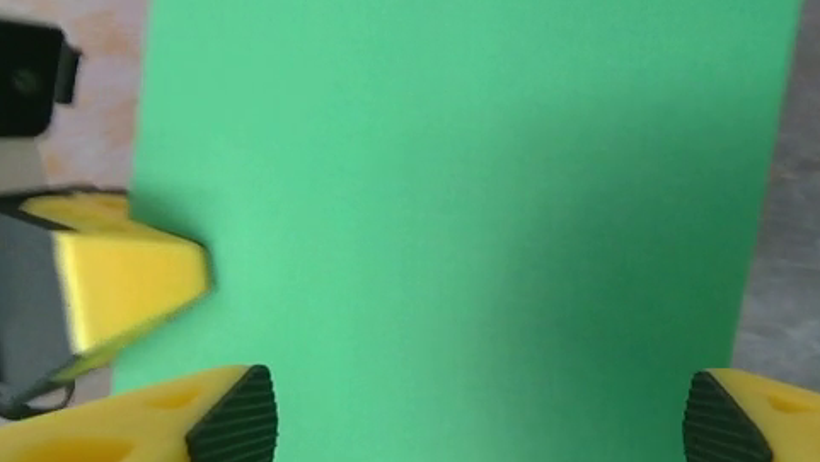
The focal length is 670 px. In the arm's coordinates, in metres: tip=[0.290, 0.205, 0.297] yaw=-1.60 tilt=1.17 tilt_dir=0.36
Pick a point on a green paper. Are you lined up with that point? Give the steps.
Green paper: at (461, 123)
Where the gripper would land if lowered straight down: (653, 437)
Error right in the image ≈ -0.020 m
Error up in the image ≈ 0.064 m
Image right, in the arm's axes = (cos(yaw), sin(yaw)) = (cos(-1.60), sin(-1.60)) = (-0.029, -1.000)
Image up, in the arm's axes = (-sin(yaw), cos(yaw)) = (1.000, -0.029)
Move = error right × image right + error up × image up = -0.020 × (-0.029, -1.000) + 0.064 × (1.000, -0.029) = (0.065, 0.018) m
Target = tip + move = (0.290, 0.205) + (0.065, 0.018) = (0.355, 0.223) m
Distance to move = √(0.065² + 0.018²) = 0.067 m
Lined up (within 0.02 m)? 0.067 ≥ 0.02, so no
